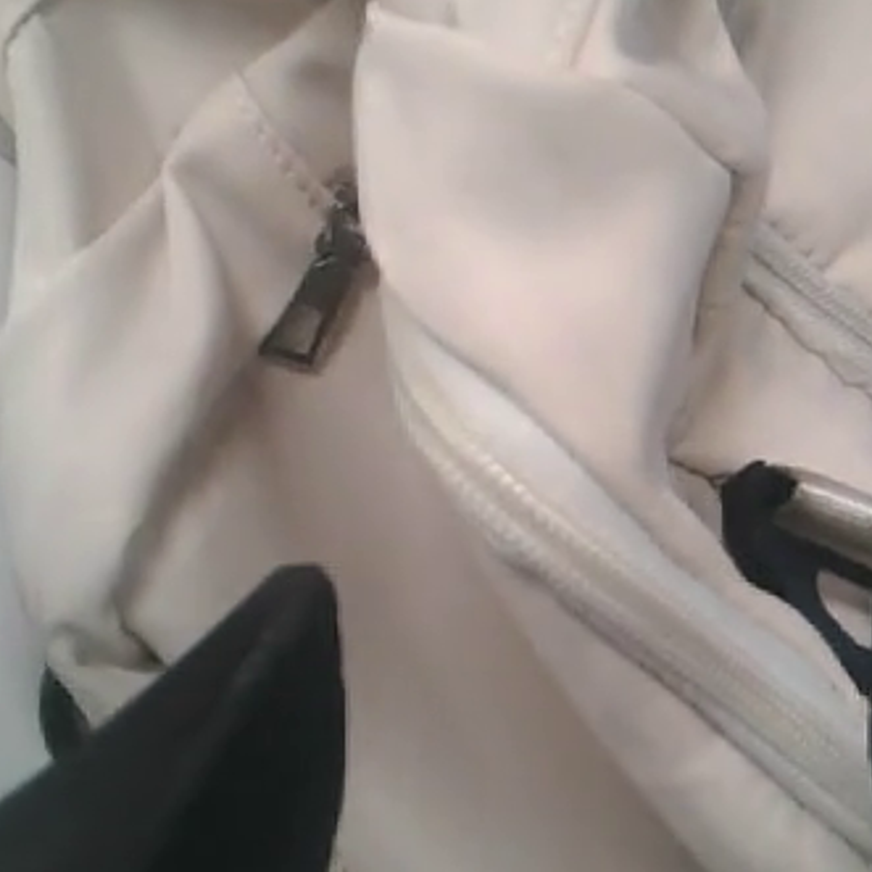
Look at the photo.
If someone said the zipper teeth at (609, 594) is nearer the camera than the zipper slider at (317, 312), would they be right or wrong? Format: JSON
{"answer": "right"}
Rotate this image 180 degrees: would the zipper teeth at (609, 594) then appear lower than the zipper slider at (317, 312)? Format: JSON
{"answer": "no"}
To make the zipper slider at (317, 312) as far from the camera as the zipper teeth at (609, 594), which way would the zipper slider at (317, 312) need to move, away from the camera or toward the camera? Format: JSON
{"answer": "toward the camera"}
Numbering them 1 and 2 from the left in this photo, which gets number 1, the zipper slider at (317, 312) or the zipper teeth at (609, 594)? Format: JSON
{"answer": "the zipper slider"}
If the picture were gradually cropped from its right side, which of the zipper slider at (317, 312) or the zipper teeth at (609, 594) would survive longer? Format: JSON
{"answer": "the zipper slider"}
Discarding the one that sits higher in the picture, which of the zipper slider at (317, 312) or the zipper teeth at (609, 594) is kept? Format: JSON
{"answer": "the zipper teeth"}
